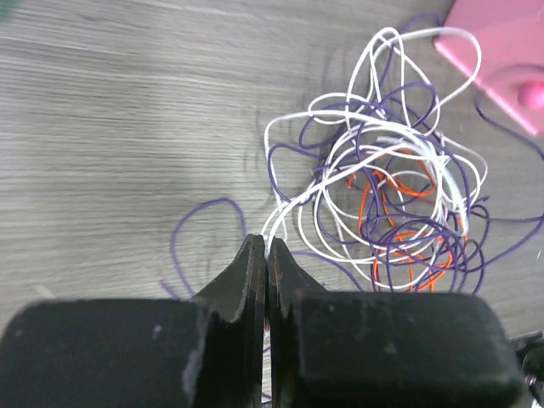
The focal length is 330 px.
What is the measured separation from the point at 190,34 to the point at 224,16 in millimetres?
22

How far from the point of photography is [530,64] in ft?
0.69

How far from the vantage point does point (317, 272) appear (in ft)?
0.79

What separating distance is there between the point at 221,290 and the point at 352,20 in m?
0.20

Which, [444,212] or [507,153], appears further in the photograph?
[507,153]

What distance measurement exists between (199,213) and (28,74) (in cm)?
10.6

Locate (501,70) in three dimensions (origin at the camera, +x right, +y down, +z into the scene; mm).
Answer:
(160, -95, 230)

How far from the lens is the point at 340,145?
0.22 meters

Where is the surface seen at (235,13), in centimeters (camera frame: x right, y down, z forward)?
(-2.0, -10.6, 18.2)

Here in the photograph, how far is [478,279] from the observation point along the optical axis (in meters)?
0.31

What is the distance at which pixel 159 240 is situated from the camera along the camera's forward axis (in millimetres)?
193

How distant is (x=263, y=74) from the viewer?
19.5 centimetres

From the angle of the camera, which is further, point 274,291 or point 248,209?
point 248,209

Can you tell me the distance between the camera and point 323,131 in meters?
0.22

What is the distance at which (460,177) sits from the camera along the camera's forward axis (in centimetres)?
27.2

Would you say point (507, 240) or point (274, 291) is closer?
point (274, 291)

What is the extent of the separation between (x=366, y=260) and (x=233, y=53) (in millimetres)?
168
